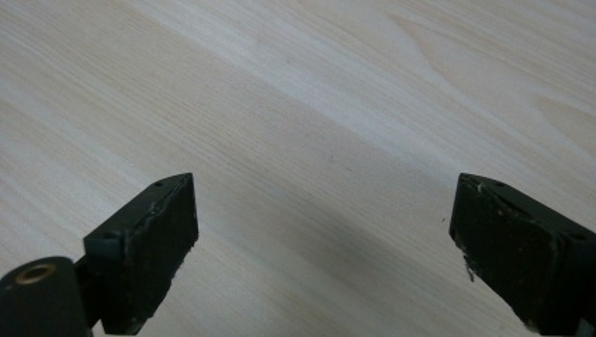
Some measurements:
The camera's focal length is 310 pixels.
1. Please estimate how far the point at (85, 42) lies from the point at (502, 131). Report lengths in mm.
about 230 mm
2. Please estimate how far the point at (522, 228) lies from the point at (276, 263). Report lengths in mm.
about 104 mm
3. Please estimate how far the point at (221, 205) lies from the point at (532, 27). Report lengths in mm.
about 193 mm
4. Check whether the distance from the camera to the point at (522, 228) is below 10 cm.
yes
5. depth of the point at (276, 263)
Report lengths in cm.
about 14.5 cm
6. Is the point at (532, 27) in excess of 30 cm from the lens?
no
